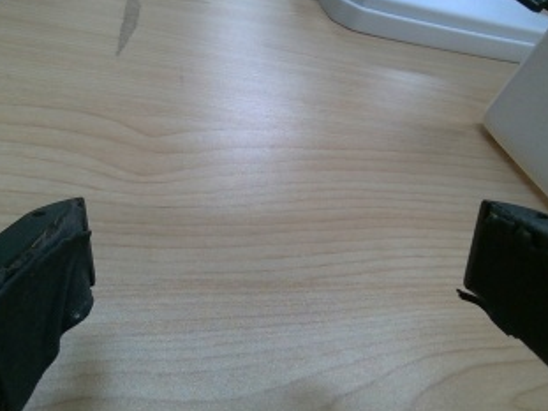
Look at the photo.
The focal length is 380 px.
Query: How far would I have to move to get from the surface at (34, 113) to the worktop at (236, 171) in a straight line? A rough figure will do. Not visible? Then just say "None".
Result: 9 cm
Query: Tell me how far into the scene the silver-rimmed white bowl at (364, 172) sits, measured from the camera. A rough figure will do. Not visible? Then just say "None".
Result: None
